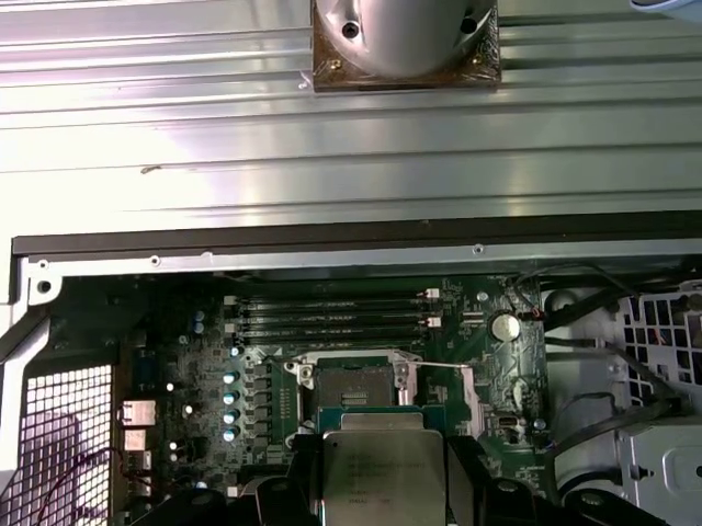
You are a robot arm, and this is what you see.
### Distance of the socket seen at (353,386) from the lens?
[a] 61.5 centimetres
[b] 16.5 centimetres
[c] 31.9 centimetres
c

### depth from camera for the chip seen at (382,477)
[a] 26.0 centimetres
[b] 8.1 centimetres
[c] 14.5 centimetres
c

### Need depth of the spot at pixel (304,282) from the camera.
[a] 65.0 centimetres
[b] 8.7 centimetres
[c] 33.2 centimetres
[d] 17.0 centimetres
c

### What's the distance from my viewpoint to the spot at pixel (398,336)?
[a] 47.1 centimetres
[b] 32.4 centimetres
b

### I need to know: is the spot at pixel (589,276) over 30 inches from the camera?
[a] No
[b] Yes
a

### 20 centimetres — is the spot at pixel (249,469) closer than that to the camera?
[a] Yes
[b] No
b

